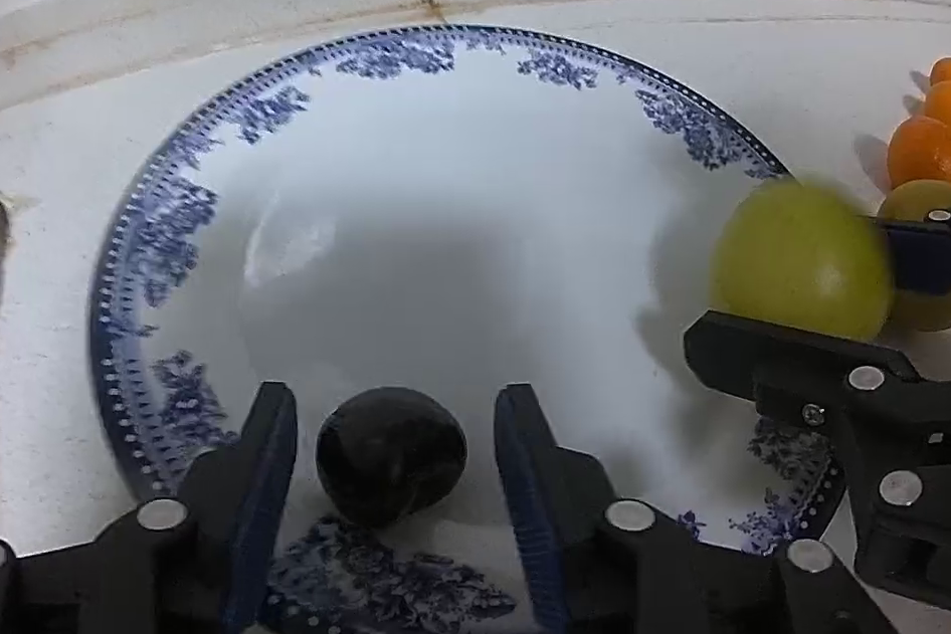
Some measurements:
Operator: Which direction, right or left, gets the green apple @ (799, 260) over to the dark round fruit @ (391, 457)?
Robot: left
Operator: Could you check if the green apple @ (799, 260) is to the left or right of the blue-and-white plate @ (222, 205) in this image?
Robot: right
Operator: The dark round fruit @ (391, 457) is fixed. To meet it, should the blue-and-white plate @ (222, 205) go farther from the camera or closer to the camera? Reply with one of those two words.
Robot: closer
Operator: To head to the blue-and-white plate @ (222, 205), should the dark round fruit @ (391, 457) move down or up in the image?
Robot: up
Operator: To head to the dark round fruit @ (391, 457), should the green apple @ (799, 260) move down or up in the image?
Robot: down
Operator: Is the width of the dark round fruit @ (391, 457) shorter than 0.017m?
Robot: nope
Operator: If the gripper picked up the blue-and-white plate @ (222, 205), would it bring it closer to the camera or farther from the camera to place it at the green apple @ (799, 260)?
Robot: closer
